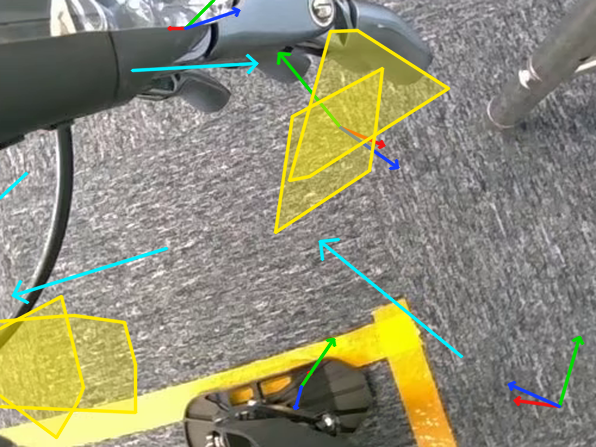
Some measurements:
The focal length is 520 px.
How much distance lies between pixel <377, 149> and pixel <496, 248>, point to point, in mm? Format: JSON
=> {"result_mm": 131}
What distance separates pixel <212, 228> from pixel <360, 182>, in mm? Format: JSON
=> {"result_mm": 139}
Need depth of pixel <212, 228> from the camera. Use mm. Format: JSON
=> {"result_mm": 468}
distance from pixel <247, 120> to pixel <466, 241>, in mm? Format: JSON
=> {"result_mm": 221}
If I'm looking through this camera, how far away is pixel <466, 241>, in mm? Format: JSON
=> {"result_mm": 453}
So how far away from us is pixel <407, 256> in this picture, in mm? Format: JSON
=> {"result_mm": 455}
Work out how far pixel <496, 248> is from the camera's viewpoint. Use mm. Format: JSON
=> {"result_mm": 451}
